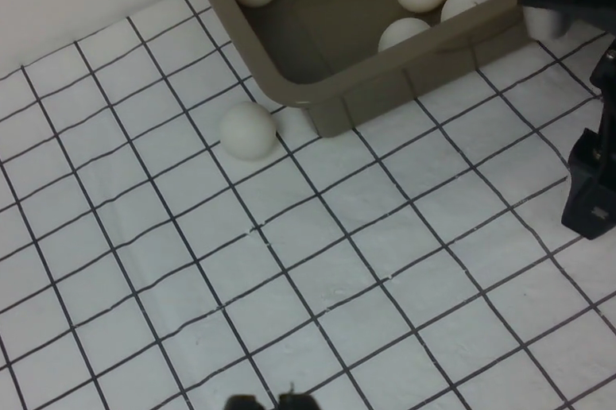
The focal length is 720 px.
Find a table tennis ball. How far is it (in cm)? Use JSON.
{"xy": [247, 121], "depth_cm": 49.2}
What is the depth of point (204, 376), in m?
0.45
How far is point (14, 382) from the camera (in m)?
0.47
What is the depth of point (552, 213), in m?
0.45
